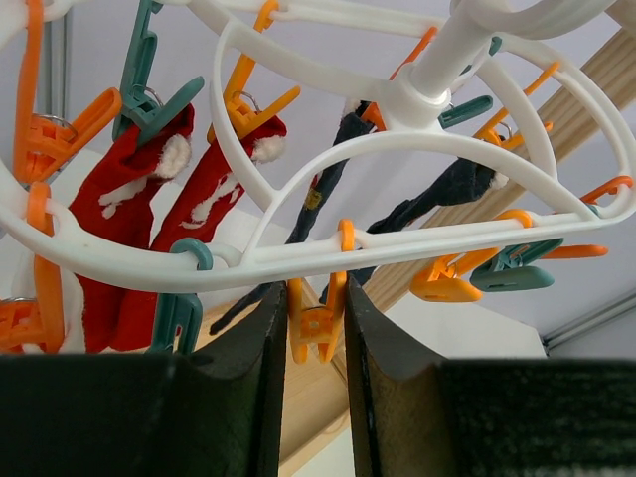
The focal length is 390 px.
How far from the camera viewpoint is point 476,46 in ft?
0.449

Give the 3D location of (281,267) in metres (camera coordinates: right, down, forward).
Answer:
(-0.012, 0.008, 0.116)

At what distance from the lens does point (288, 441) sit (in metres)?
0.524

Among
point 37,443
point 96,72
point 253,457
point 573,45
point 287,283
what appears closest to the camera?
point 37,443

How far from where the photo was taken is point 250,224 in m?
0.751

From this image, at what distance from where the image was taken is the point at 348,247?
123mm

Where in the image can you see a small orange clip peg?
[316,332]

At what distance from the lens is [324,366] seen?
62.9 centimetres

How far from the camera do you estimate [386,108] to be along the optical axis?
0.543ft

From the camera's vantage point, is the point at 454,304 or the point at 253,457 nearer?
the point at 253,457

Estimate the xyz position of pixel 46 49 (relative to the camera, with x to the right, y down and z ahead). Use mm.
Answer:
(-384, -269, 537)

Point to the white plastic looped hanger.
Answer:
(397, 145)

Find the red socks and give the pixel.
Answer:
(129, 199)

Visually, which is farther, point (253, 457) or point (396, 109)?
point (396, 109)

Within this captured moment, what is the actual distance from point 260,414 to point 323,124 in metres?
0.587

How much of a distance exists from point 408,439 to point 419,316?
0.804 meters

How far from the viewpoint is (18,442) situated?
0.100 ft

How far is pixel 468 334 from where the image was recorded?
86.1 centimetres

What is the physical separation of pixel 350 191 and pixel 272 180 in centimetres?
14.5

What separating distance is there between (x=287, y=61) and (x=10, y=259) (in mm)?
527
